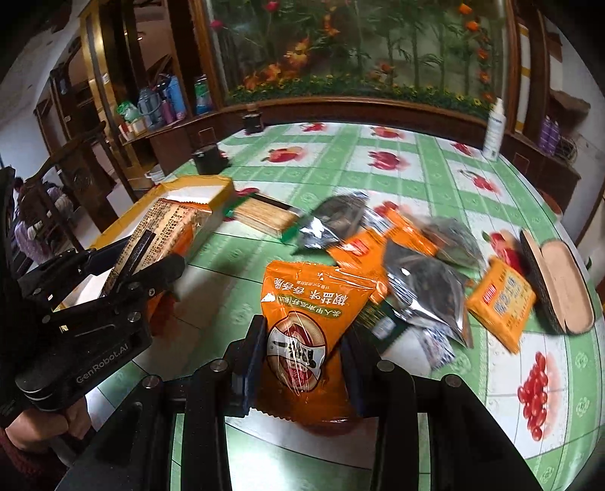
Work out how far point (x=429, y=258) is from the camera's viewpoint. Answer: approximately 176 millimetres
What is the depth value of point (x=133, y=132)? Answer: approximately 1351 millimetres
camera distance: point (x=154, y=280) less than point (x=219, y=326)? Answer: yes
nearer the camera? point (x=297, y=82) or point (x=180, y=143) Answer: point (x=297, y=82)
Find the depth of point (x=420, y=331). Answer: approximately 178 millimetres
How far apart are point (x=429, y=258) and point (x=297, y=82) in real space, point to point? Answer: approximately 1352 millimetres
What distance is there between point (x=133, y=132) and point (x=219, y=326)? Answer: approximately 2077 millimetres
